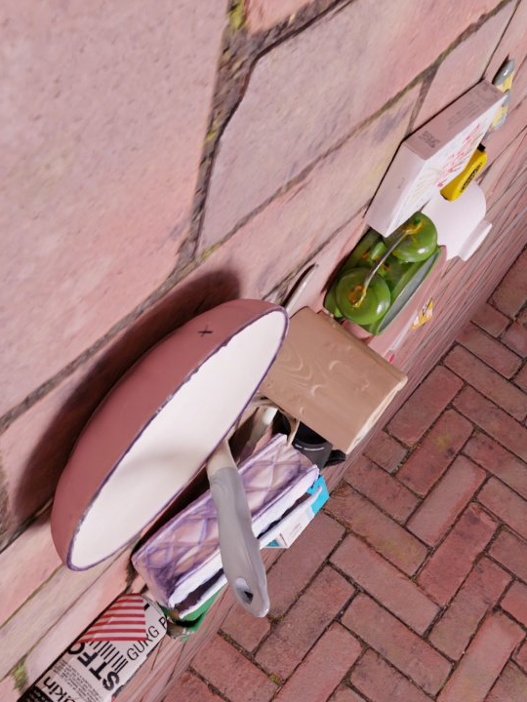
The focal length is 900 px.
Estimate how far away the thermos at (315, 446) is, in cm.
109.8
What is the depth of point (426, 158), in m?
0.733
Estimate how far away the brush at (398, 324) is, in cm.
91.8
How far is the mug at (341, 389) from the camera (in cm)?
77.8
